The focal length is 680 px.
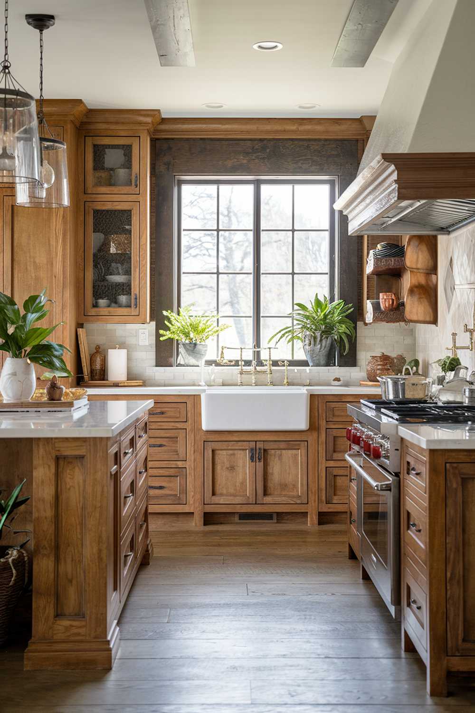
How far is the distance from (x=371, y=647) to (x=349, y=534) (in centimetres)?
117

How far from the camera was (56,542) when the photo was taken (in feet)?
8.59

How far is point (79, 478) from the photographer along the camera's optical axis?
8.60ft

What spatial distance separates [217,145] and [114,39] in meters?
1.65

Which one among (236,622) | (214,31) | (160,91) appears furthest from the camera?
(160,91)

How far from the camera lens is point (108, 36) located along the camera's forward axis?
3826 mm

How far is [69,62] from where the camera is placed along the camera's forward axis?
4.21 metres

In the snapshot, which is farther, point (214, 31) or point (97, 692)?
point (214, 31)

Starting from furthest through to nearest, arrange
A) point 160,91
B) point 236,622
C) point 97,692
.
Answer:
1. point 160,91
2. point 236,622
3. point 97,692

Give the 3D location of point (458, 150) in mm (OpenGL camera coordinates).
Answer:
(984, 916, -3047)

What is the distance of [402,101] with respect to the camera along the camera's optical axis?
3570 mm

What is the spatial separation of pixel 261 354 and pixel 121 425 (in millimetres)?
2885

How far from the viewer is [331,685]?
2490 mm

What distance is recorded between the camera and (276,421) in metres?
4.76

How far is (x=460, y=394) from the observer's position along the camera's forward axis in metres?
3.59

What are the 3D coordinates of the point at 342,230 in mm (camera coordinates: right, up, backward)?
(832, 998, -5438)

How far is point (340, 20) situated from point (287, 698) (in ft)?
10.6

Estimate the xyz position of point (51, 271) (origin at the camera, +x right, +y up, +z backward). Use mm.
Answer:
(-1344, 613, -4949)

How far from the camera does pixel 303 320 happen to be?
539 cm

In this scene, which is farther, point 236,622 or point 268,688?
point 236,622

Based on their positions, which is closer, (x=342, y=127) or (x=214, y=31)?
(x=214, y=31)

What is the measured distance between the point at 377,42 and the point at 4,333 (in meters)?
2.56

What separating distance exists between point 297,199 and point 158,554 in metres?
3.03
